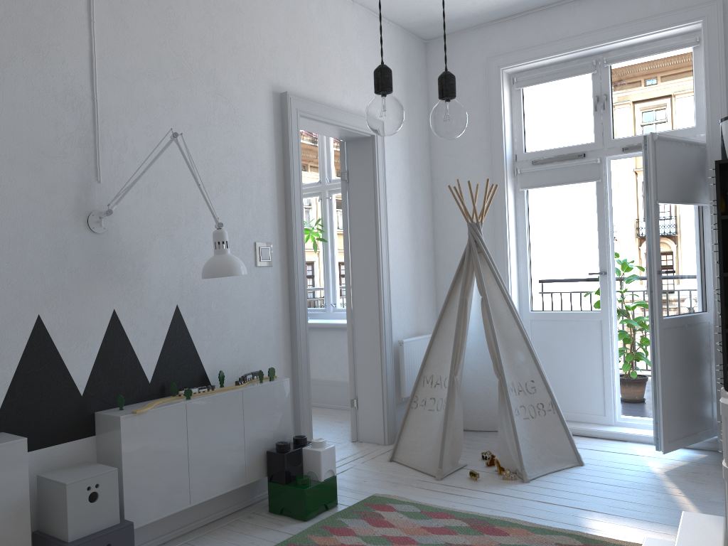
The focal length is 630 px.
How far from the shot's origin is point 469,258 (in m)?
3.91

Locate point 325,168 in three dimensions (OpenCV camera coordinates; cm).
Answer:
(-36, -102, 587)

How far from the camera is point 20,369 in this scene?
232cm

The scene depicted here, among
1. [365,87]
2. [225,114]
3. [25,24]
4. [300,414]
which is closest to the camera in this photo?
[25,24]

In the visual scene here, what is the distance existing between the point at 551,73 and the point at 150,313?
10.5ft

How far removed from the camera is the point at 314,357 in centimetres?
559

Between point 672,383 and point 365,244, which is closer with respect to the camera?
point 672,383

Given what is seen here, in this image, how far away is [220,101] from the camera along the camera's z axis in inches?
124

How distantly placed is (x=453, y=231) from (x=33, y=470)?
128 inches

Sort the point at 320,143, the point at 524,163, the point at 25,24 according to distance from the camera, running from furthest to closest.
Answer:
the point at 320,143 > the point at 524,163 > the point at 25,24

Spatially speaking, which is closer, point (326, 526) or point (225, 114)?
point (326, 526)

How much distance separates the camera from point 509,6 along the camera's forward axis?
14.0 ft

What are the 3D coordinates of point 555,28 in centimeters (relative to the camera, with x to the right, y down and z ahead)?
(130, -169, 427)

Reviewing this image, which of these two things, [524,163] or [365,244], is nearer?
[365,244]

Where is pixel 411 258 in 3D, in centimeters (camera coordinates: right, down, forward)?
(35, -14, 459)

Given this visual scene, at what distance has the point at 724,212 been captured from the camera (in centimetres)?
350

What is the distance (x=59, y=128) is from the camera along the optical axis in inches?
97.3

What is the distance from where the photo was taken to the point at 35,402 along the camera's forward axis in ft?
7.75

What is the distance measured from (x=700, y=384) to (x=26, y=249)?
3.64 m

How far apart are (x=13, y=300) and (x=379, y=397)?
2.45 meters

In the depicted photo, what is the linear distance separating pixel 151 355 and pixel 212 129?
1141 mm

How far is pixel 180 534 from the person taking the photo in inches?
111

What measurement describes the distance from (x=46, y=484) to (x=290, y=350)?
1.48 meters
